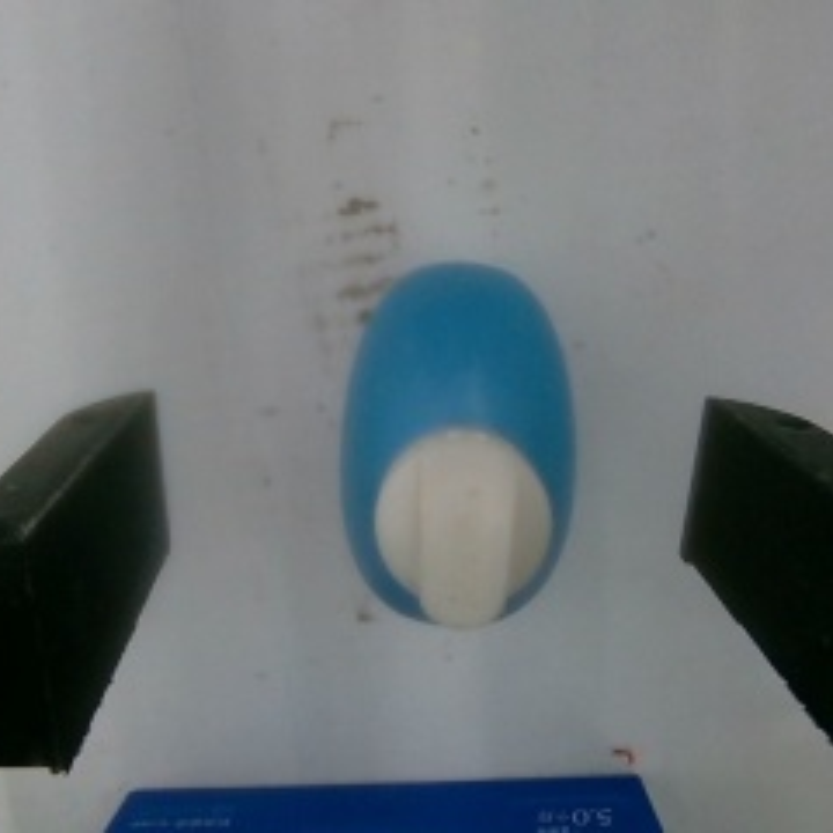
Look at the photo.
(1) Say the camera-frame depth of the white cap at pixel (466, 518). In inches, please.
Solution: 5 in
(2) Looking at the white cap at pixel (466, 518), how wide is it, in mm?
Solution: 32 mm
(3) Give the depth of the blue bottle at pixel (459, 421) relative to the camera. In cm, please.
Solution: 15 cm
